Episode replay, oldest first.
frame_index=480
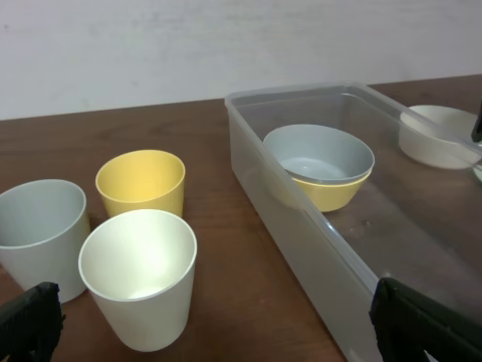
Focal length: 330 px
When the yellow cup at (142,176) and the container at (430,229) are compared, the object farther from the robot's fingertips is the container.
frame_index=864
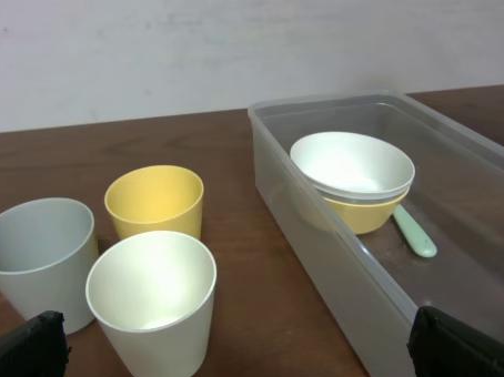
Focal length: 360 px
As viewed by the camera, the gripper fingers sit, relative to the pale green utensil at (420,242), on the left.
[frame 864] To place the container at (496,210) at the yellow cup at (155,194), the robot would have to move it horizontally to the left in the image.
